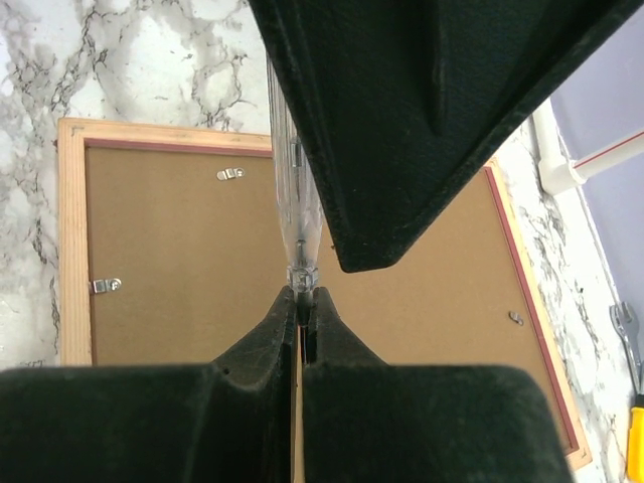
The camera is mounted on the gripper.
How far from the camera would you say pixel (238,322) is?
About 283 millimeters from the camera.

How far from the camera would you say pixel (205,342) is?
About 269 millimeters from the camera.

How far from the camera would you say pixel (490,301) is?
About 403 millimeters from the camera.

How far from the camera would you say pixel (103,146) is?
About 276 millimeters from the camera.

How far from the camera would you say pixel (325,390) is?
About 33 millimeters from the camera.

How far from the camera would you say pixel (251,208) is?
About 315 millimeters from the camera.

